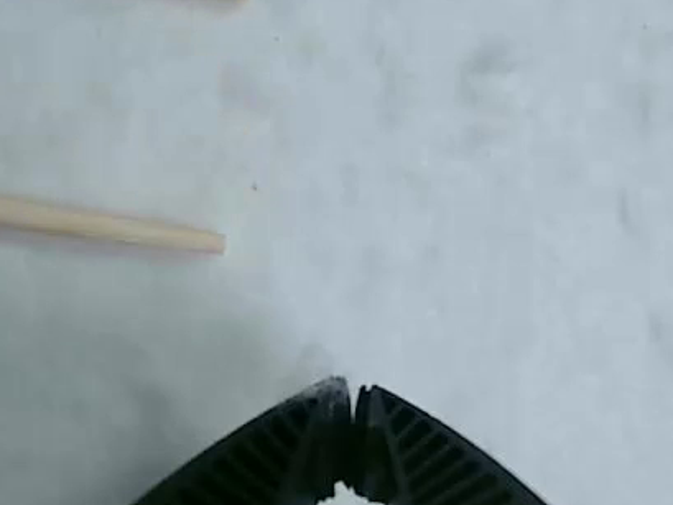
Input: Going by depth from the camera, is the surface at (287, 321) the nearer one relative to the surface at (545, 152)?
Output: Yep.
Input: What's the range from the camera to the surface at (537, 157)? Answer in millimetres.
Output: About 168 millimeters from the camera.
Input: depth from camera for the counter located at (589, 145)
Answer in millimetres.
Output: Approximately 172 millimeters.
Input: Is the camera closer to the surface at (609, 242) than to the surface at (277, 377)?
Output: Nope.
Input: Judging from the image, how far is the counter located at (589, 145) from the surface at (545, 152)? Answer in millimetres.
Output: Around 12 millimeters.
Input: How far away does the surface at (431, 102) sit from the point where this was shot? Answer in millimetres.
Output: 163 millimeters.
